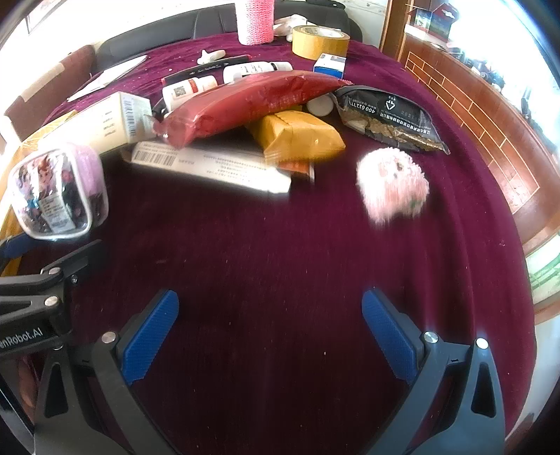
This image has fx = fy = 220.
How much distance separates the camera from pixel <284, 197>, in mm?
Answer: 142 mm
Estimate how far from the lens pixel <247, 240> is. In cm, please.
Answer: 12.7 cm
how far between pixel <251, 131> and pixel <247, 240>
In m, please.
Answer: 0.083 m
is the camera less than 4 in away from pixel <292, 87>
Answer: no
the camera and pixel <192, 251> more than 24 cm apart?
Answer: no
